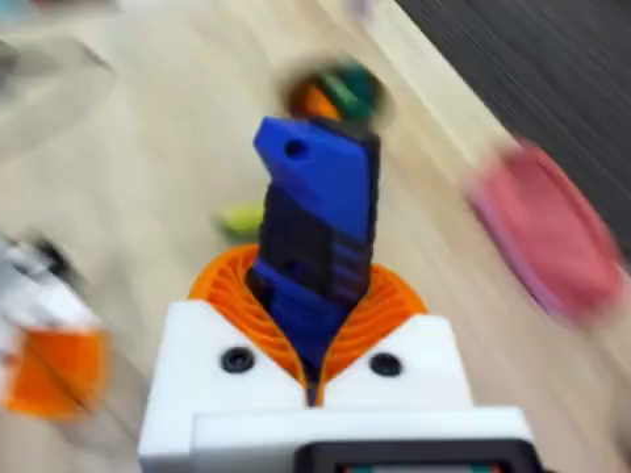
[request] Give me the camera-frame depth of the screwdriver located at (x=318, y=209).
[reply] about 163 millimeters
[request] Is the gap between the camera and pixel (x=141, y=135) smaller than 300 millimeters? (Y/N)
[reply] N
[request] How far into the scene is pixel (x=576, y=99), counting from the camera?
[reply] about 2157 millimeters
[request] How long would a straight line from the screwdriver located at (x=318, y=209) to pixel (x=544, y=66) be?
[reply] about 2468 millimeters
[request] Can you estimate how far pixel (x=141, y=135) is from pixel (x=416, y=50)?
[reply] about 457 millimeters
